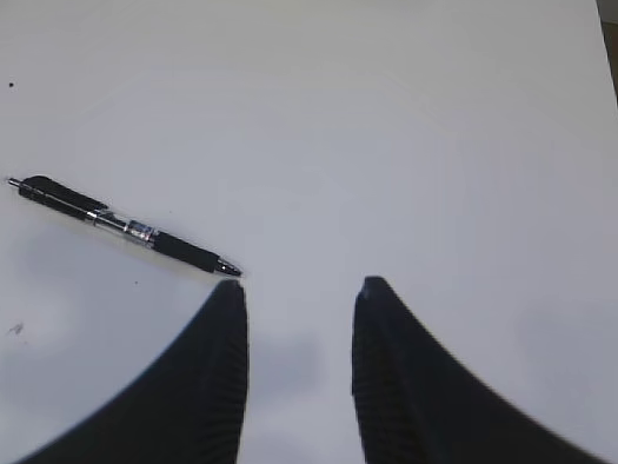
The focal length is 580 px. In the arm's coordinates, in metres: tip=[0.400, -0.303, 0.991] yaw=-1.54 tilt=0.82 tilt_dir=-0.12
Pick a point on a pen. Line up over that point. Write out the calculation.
Pen: pixel (40, 190)
Spot straight below the gripper: (229, 364)
Error right in the image ≈ -0.112 m
Error up in the image ≈ 0.097 m
Image right, in the arm's axes = (cos(yaw), sin(yaw)) = (cos(-1.54), sin(-1.54)) = (0.031, -1.000)
Image up, in the arm's axes = (-sin(yaw), cos(yaw)) = (1.000, 0.031)
Move = error right × image right + error up × image up = -0.112 × (0.031, -1.000) + 0.097 × (1.000, 0.031) = (0.094, 0.115) m
Target = tip + move = (0.400, -0.303) + (0.094, 0.115) = (0.494, -0.188) m
Length of the move = √(0.094² + 0.115²) = 0.149 m
Lined up before the move (within 0.02 m)? 0.149 ≥ 0.02, so no
